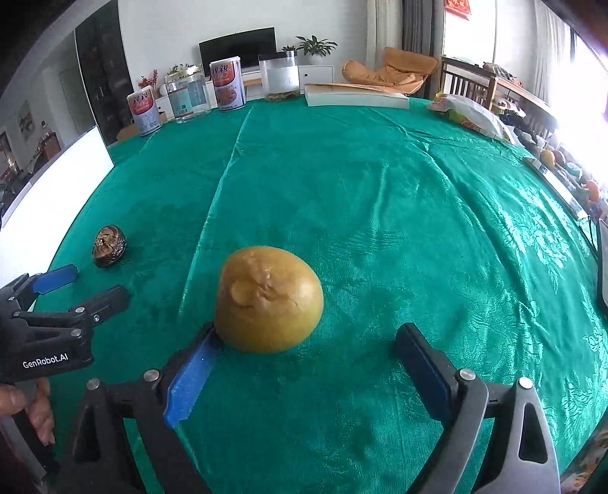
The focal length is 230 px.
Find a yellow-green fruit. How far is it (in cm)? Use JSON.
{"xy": [269, 304], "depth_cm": 8.3}
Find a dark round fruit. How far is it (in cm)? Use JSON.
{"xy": [110, 242], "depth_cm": 14.3}
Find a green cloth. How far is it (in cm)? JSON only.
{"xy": [417, 218], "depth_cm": 16.5}
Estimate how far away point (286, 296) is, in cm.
8.6
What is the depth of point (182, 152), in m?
0.276
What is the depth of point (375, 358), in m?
0.106
